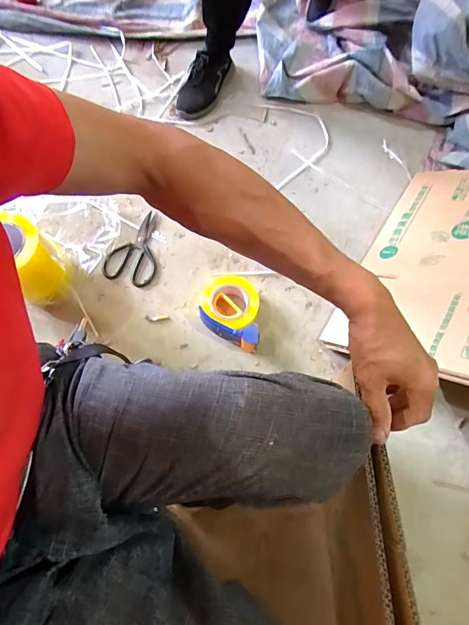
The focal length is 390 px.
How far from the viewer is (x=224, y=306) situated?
0.86 meters

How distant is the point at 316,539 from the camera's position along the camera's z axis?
727mm

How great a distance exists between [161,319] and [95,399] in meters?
0.50

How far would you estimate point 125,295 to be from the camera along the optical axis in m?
0.91

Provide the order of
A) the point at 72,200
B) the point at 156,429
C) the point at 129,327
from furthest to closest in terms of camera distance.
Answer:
the point at 72,200 > the point at 129,327 > the point at 156,429

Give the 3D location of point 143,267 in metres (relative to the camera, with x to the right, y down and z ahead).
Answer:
(-0.219, -0.107, 0.926)

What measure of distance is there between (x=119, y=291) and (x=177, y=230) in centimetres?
21.2

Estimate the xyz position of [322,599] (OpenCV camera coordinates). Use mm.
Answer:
(158, 511, 688)

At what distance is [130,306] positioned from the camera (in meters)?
0.89

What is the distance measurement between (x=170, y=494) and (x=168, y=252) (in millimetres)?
680

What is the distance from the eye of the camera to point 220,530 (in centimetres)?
76.9

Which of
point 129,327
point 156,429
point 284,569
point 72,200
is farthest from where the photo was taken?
point 72,200

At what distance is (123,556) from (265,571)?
17.32 inches

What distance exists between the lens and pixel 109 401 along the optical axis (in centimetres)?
39.0

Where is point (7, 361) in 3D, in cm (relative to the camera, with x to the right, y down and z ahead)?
(-17.4, 3.7, 29.5)

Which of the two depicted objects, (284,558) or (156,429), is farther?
(284,558)

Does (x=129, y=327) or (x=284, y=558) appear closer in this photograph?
(x=284, y=558)

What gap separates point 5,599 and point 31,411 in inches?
7.19

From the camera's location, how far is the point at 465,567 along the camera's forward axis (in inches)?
28.16

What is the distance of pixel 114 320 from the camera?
912mm

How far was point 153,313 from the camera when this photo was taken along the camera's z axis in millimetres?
894

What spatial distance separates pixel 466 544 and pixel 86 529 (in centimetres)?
72.2
